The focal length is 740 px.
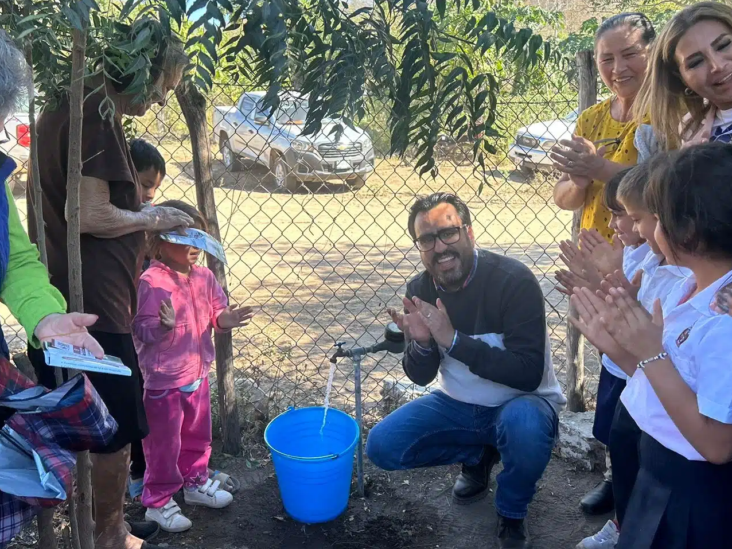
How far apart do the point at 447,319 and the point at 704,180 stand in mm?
1293

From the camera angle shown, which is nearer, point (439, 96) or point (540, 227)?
point (439, 96)

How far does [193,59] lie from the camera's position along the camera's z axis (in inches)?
93.1

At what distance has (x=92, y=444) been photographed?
1.76 metres

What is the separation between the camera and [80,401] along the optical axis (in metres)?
1.67

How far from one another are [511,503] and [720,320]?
1.41 m

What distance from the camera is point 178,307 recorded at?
2.87m

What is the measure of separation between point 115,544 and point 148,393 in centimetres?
55

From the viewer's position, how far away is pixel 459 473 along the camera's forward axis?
3.39m

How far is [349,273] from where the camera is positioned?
708 cm

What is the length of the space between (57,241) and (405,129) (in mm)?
1256

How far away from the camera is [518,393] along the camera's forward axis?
290 cm

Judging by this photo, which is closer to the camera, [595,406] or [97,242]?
[97,242]

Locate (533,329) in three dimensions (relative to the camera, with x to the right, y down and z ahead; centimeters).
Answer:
(63, 21, 282)

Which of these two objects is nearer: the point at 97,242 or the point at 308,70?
the point at 308,70

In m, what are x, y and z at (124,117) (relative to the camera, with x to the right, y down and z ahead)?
(-0.96, -0.62, 2.90)

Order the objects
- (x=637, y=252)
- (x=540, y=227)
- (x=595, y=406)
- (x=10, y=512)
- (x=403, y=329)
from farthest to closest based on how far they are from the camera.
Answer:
(x=540, y=227) > (x=595, y=406) > (x=403, y=329) > (x=637, y=252) > (x=10, y=512)

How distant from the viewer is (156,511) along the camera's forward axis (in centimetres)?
294

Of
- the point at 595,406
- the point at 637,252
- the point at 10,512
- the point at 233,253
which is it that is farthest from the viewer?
the point at 233,253

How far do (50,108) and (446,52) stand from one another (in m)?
1.27

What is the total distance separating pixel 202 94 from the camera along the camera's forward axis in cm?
307

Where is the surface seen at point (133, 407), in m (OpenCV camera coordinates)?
(-0.79, 0.45, 2.50)

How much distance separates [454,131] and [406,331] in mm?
964
